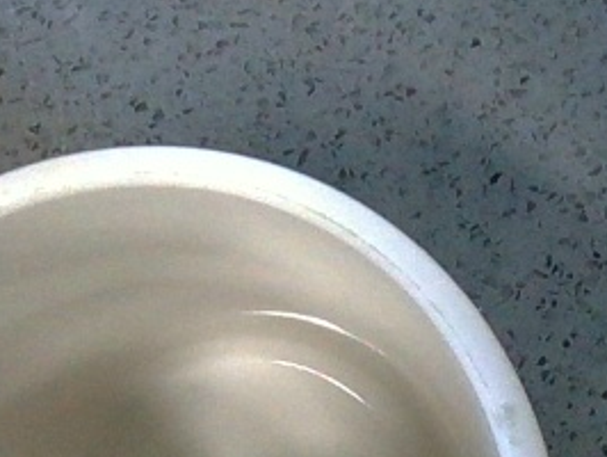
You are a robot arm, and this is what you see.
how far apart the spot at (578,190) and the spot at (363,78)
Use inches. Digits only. 2.2
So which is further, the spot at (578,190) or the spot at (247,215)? spot at (578,190)
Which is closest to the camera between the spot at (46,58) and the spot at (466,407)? spot at (466,407)
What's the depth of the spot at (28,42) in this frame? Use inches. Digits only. 9.1
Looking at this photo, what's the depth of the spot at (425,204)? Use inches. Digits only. 8.1
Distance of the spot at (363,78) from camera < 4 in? No.
